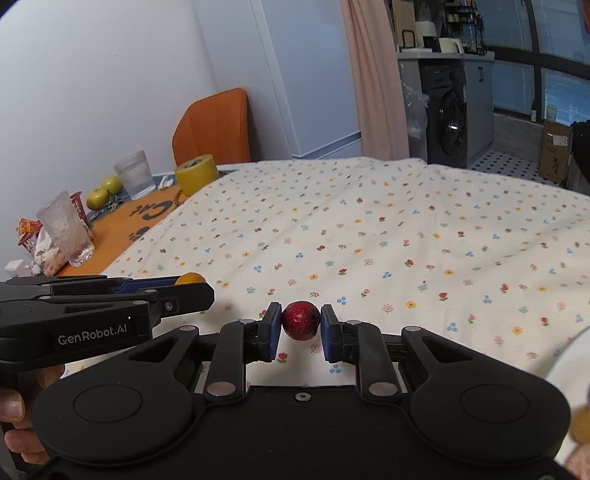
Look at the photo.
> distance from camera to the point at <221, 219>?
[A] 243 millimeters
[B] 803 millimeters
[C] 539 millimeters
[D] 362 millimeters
[D]
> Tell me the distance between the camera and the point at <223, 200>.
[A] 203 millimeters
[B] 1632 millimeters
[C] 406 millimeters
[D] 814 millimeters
[C]
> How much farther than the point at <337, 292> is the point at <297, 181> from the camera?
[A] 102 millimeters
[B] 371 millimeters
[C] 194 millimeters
[C]
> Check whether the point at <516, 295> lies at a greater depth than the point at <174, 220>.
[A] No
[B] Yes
[A]
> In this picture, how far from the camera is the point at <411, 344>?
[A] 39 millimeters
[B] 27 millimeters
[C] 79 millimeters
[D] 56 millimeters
[C]
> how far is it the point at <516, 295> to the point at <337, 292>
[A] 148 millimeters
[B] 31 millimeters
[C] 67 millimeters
[A]
